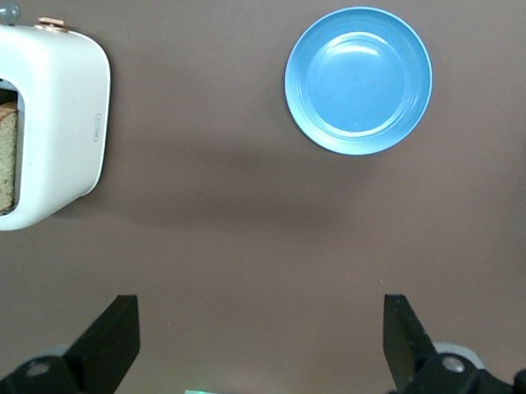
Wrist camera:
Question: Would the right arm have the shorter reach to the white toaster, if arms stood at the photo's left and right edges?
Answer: No

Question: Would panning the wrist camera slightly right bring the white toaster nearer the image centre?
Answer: No

